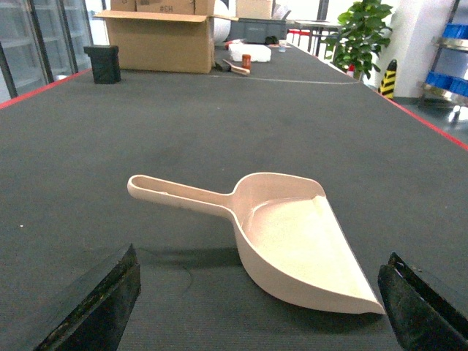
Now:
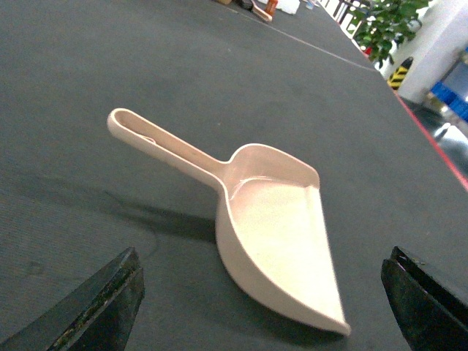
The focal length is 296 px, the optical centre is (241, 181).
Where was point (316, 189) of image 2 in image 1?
[323, 197]
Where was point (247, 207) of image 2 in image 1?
[263, 229]
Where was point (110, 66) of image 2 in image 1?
[122, 152]
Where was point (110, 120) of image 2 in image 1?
[129, 186]
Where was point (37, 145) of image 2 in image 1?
[79, 227]
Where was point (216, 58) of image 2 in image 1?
[208, 118]
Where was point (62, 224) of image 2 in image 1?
hidden
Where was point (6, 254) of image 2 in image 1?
hidden
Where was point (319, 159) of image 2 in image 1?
[322, 172]
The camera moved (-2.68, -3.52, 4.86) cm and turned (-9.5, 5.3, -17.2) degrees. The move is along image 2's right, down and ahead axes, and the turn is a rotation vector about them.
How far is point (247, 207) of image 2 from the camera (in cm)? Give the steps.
In image 1: (263, 229)
Lens distortion: small
Corrected for the turn = (263, 229) rotated by (9.5, -5.3, 17.2) degrees = (228, 180)
Parallax in y = 180 − 207 = -27 px
Pixels from centre = 180 − 181 = -1 px
Depth = (focal length × move down − pixels from centre × move ahead) / parallax = (296 × (-3.52) − (-1) × 4.86) / (-27) = (-1041.92 − (-4.86)) / (-27) = -1037.06 / (-27) = 38.4 cm
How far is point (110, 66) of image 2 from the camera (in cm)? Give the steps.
In image 1: (122, 152)
Lens distortion: small
Corrected for the turn = (122, 152) rotated by (9.5, -5.3, 17.2) degrees = (106, 58)
Parallax in y = 58 − 66 = -8 px, too small to triangulate
Estimated depth ≈ 54.9 cm
